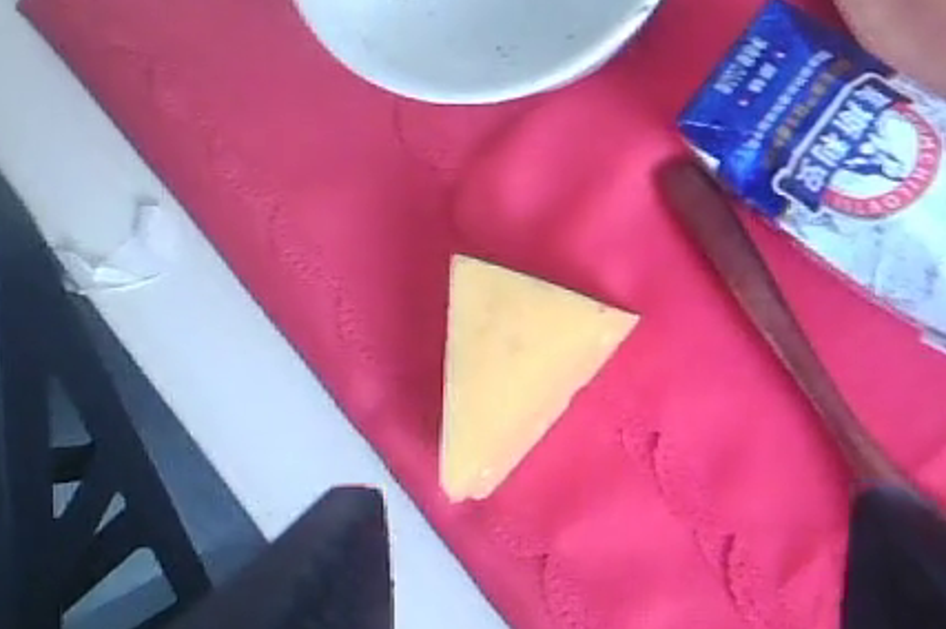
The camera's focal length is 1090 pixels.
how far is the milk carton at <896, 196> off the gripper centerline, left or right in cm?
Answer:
Right by 6.9cm
